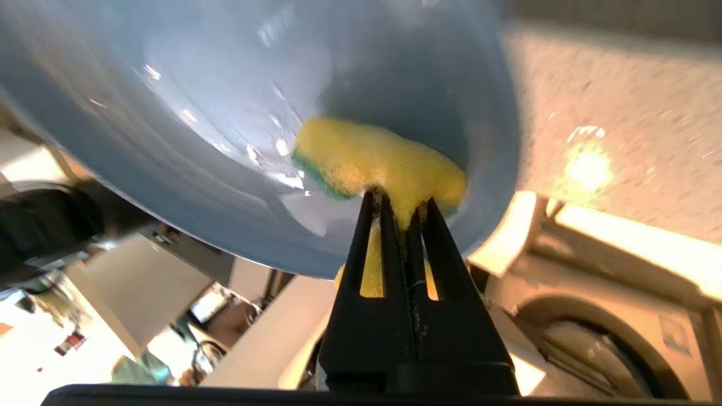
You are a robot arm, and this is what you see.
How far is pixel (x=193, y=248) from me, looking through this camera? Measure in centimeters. 48.9 cm
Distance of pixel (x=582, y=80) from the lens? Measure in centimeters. 19.2 cm
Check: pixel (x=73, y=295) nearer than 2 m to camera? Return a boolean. true
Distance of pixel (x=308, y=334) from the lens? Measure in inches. 11.5 in
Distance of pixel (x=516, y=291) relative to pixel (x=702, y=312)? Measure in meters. 0.575 m
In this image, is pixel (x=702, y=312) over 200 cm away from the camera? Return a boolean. false
